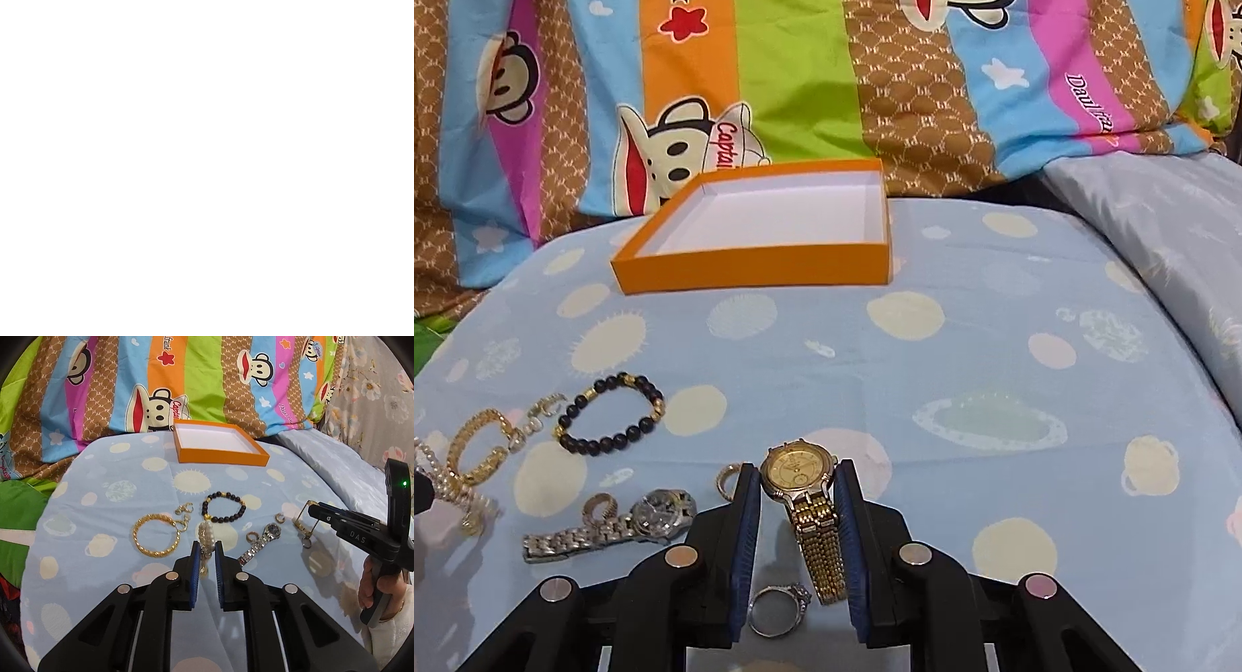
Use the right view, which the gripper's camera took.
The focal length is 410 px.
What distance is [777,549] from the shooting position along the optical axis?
145 millimetres

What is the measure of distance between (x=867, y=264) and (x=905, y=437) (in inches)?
5.05

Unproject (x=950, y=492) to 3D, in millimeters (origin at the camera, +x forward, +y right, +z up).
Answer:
(157, 51, -63)

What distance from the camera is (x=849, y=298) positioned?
26.8 centimetres

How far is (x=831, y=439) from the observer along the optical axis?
0.604 feet

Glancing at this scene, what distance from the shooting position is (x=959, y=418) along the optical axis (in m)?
0.19

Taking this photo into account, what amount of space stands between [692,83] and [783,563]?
551 mm

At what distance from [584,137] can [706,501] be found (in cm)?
59.0

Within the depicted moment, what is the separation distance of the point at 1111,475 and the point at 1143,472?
2.0 centimetres

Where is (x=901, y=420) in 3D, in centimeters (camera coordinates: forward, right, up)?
(18.9, 3.4, -3.9)

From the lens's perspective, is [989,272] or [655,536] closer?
[655,536]

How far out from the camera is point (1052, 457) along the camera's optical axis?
0.16 metres

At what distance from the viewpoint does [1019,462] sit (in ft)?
0.54

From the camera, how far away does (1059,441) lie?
0.555ft

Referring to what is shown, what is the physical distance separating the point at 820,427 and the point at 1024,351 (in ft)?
0.40

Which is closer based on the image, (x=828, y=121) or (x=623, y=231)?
(x=623, y=231)

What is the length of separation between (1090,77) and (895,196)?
1.282 ft

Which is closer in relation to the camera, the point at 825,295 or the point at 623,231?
the point at 825,295

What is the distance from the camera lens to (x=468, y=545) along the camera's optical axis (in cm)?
13.9

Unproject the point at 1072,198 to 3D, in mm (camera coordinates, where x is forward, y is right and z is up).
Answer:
(354, 248, 144)

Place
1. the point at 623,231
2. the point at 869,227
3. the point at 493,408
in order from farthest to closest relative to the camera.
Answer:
the point at 623,231 → the point at 869,227 → the point at 493,408

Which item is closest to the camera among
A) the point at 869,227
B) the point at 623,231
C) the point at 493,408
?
the point at 493,408

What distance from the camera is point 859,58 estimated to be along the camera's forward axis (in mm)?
449
